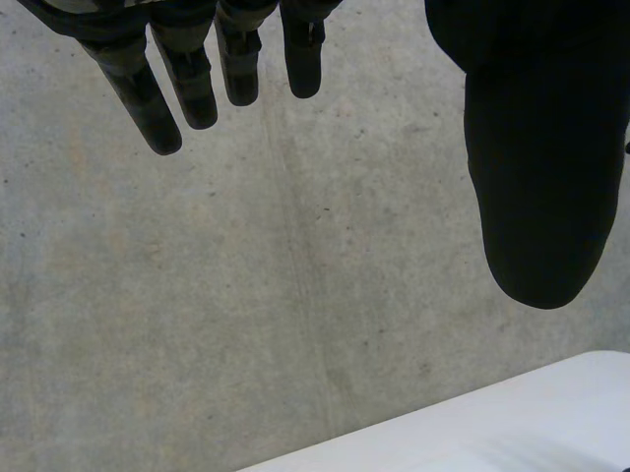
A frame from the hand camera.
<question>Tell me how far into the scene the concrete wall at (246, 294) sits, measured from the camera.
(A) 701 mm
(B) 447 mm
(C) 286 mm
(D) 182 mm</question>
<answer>A</answer>
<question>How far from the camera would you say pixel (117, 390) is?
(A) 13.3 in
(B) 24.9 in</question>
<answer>B</answer>
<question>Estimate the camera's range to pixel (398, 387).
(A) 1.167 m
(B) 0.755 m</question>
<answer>B</answer>
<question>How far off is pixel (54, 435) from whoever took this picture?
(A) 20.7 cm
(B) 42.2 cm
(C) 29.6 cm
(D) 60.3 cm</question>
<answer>D</answer>
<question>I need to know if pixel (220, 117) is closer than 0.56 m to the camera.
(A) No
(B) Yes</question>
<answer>A</answer>
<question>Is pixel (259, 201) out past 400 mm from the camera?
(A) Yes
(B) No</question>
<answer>A</answer>
